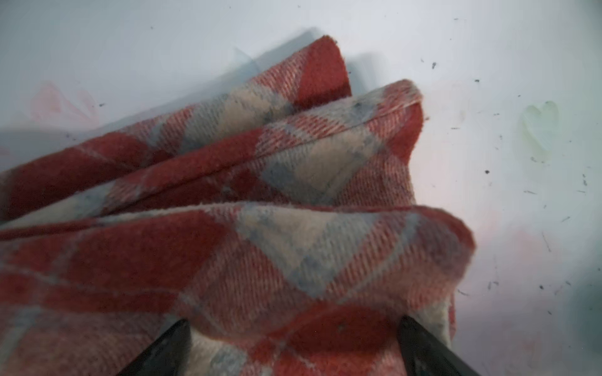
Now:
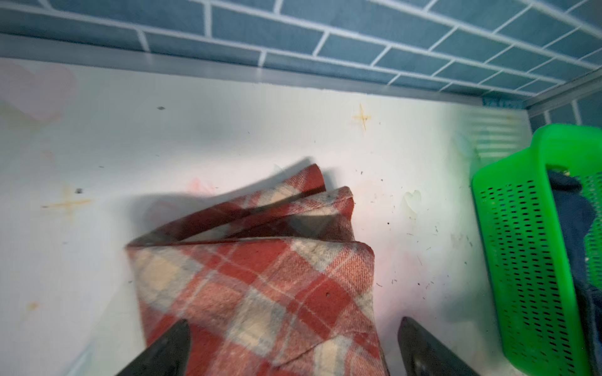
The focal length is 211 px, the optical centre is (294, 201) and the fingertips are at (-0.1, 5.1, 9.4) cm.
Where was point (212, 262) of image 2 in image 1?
[12, 290]
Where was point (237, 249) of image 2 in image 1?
[81, 251]
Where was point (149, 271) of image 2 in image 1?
out of view
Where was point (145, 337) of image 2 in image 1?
out of view
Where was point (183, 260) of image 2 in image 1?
out of view
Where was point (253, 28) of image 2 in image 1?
out of view
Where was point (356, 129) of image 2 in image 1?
out of view
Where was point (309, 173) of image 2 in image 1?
[311, 56]
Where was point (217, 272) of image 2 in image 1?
[44, 310]
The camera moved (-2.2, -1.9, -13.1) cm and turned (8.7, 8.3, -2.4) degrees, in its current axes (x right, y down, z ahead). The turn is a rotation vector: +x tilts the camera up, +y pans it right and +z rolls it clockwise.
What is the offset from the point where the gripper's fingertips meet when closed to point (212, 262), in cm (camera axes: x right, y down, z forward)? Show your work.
Same point in image 1: (12, 290)
Lens distortion: small
Without the rotation = (12, 290) rotated by (-8.7, -8.3, 2.4) degrees = (-137, 345)
Disparity in x = -137 − 212 = -349 px
Pixels from centre = -137 − 294 = -431 px
Depth = (focal length × move right − pixels from centre × move ahead) ÷ disparity = (211 × (-2.2) − (-431) × (-13.1)) ÷ (-349) = (-464.2 − 5646.1) ÷ (-349) = -6110.3 ÷ (-349) = 17.5 cm
Right of the camera ≈ -6.8 cm
Down from the camera ≈ 4.6 cm
Offset = (right, down, depth) − fingertips = (-6.8, 4.6, 17.5) − (-0.1, 5.1, 9.4) = (-6.7, -0.5, 8.1) cm
Would closing now pinch that exact spot? no
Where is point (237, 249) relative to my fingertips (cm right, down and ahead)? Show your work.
Same point in image 1: (81, 251)
Lens distortion: small
Without the rotation = (81, 251) rotated by (-8.7, -8.3, 2.4) degrees = (-10, 288)
Disparity in x = -10 − 237 = -247 px
Pixels from centre = -10 − 294 = -304 px
Depth = (focal length × move right − pixels from centre × move ahead) ÷ disparity = (211 × (-2.2) − (-304) × (-13.1)) ÷ (-247) = (-464.2 − 3982.4) ÷ (-247) = -4446.6 ÷ (-247) = 18.0 cm
Right of the camera ≈ -4.8 cm
Down from the camera ≈ 3.8 cm
Offset = (right, down, depth) − fingertips = (-4.8, 3.8, 18.0) − (-0.1, 5.1, 9.4) = (-4.7, -1.3, 8.6) cm
Would closing now pinch that exact spot? no
